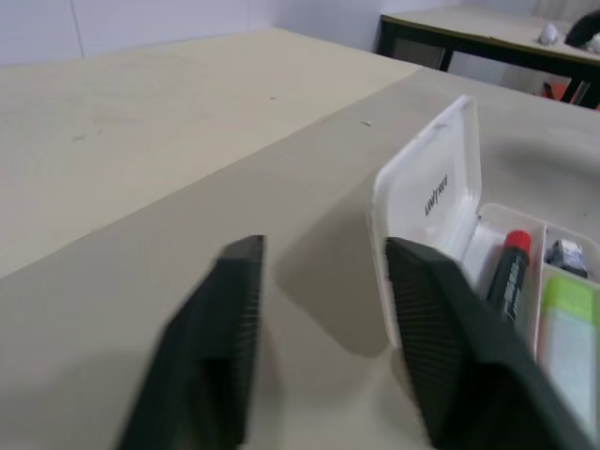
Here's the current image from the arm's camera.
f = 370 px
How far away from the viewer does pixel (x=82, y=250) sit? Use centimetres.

20.9

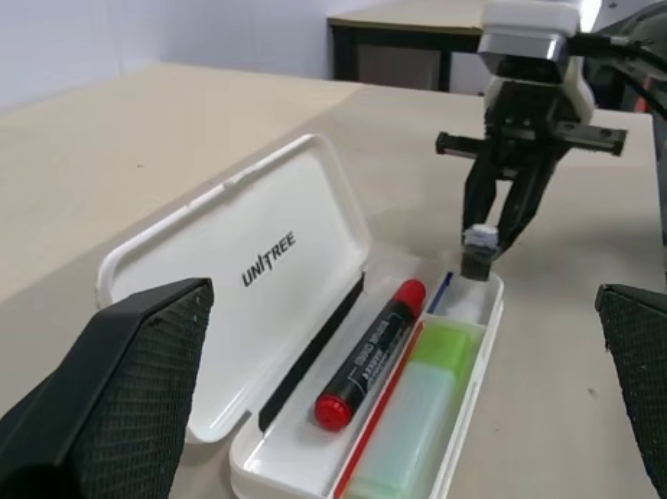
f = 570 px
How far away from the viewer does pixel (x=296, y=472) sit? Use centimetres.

22.0

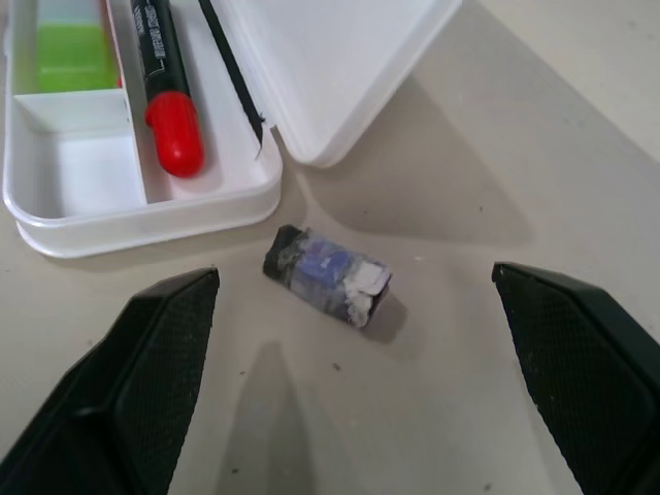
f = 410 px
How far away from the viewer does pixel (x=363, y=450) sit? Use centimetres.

11.0

